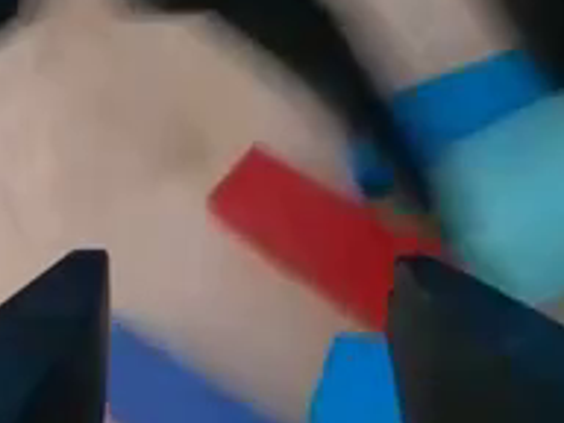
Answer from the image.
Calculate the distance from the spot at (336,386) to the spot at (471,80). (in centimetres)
Estimated: 9.6cm.
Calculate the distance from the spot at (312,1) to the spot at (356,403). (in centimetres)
Estimated: 11.9cm.
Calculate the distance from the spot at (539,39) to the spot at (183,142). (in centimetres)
Estimated: 14.6cm.
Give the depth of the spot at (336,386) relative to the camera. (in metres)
Looks like 0.245m.
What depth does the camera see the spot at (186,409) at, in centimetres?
It's 25.0cm away.
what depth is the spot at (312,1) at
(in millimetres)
That's 156mm.
